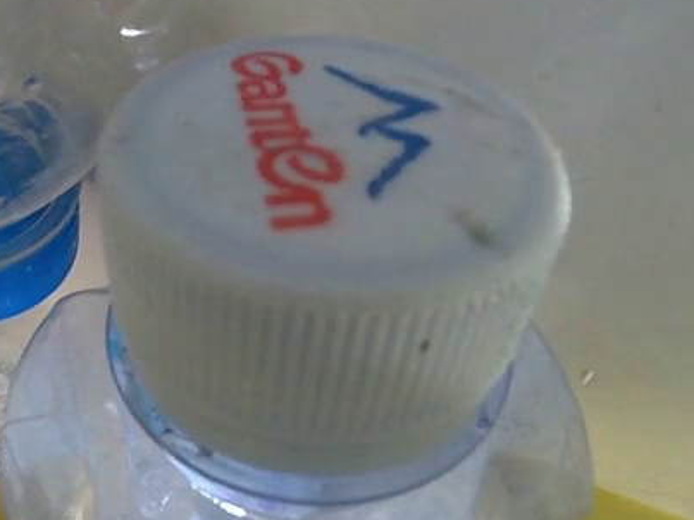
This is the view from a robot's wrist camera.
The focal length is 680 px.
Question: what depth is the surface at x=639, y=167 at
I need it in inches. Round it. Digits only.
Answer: 3

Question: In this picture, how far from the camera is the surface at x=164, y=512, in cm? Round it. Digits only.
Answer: 7

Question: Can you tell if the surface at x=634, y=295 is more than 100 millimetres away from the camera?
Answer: No

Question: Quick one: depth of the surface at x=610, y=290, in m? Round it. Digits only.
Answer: 0.08

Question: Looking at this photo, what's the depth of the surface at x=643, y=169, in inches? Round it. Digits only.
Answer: 3

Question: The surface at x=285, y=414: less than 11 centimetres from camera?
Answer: Yes

